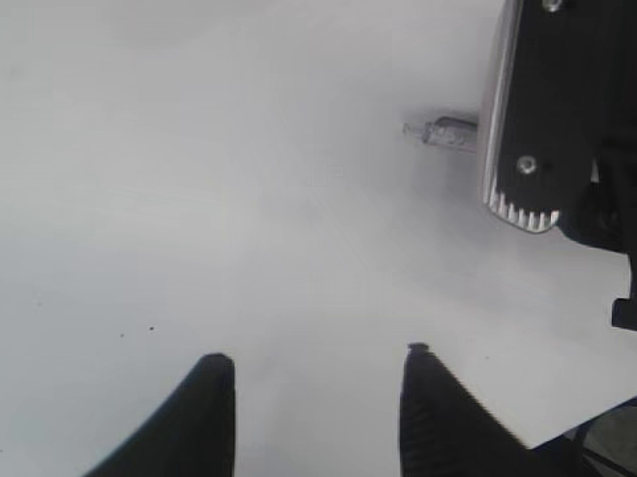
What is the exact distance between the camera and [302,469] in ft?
1.018

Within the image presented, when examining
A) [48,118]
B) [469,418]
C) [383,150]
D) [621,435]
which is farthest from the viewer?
[621,435]

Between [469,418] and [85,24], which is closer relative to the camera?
[469,418]

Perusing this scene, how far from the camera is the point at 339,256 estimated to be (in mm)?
319

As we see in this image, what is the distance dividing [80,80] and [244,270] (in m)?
0.114

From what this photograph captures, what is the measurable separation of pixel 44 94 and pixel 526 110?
0.214 m

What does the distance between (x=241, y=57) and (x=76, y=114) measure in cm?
8.1

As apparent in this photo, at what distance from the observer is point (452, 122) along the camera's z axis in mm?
325

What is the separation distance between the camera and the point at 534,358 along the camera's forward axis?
34.1cm

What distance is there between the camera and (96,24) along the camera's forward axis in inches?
11.69

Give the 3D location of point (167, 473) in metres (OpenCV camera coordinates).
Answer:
(-0.018, 0.028, 0.079)

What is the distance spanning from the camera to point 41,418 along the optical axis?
0.936 ft

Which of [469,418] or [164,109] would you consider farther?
[164,109]

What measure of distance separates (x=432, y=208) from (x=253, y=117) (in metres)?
0.101

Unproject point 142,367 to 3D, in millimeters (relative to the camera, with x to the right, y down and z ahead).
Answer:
(-80, 58, 296)

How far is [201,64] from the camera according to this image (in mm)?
307

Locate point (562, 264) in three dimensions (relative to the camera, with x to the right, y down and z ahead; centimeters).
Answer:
(12.8, 1.4, 34.7)

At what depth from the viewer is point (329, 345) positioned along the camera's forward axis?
31.6cm

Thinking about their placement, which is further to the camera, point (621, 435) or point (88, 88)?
point (621, 435)

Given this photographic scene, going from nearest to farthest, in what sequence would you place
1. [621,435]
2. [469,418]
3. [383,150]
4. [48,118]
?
[469,418] → [48,118] → [383,150] → [621,435]

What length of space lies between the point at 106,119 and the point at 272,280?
0.106m

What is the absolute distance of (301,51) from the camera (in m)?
0.319

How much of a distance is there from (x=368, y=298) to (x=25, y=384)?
0.160 meters
